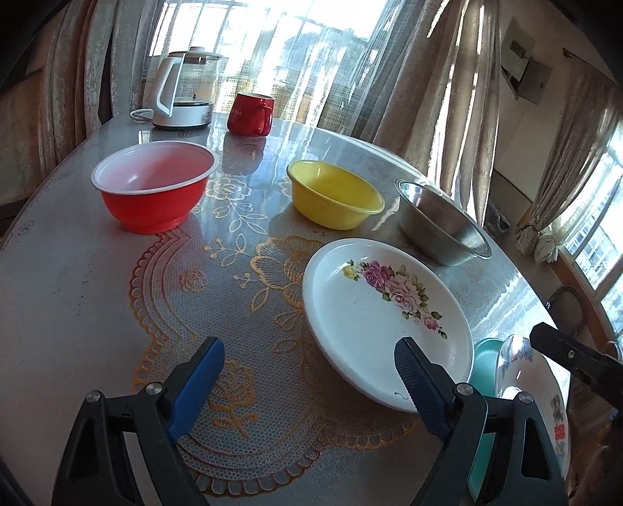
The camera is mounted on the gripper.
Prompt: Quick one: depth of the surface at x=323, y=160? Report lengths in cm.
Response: About 43.1 centimetres.

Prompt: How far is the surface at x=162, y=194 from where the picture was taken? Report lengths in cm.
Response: The depth is 13.3 centimetres.

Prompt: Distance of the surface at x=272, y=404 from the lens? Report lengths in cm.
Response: 11.8 centimetres from the camera.

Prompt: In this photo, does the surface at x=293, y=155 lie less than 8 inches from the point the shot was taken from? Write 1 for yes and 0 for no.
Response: 0

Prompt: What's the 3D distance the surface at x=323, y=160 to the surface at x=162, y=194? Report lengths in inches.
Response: Straight line: 14.3 inches.

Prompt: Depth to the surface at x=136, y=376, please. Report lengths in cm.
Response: That's 9.8 centimetres.

